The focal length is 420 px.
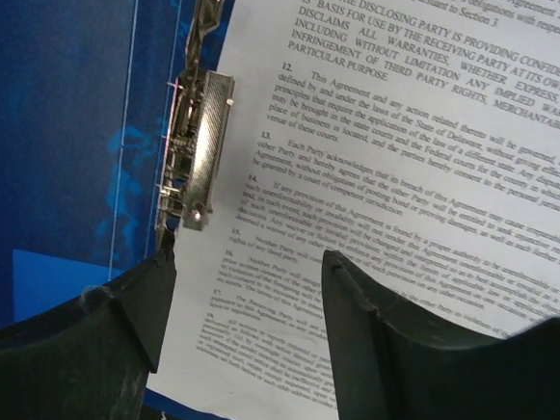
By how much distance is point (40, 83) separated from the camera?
190 mm

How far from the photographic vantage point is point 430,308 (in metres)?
0.209

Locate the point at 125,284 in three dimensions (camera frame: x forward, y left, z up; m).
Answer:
(0.104, 0.039, -0.019)

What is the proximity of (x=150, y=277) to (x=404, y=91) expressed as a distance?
0.123 m

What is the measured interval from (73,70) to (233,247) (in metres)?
0.110

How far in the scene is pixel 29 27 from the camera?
0.591 feet

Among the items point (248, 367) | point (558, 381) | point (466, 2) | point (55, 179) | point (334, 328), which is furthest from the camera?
point (248, 367)

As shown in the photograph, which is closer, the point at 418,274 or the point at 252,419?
the point at 418,274

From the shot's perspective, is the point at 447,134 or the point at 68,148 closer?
the point at 447,134

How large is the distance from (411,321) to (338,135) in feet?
0.373

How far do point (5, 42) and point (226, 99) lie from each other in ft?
0.361

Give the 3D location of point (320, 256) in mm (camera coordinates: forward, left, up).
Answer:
(207, -20, -23)

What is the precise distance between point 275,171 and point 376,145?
0.046m

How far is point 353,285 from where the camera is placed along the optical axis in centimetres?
10.6

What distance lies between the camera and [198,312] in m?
0.227

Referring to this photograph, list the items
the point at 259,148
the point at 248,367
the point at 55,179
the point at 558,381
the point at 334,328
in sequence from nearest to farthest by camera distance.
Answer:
1. the point at 558,381
2. the point at 334,328
3. the point at 259,148
4. the point at 55,179
5. the point at 248,367

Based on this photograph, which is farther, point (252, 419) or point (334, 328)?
point (252, 419)

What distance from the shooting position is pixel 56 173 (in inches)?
8.19

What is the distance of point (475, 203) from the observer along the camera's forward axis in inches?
7.26

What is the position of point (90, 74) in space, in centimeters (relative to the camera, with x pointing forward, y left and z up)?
(18.5, 8.6, 6.1)

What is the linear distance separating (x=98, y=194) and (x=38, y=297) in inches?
3.38

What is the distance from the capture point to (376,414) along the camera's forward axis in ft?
0.251

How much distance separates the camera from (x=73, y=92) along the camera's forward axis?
0.189 meters
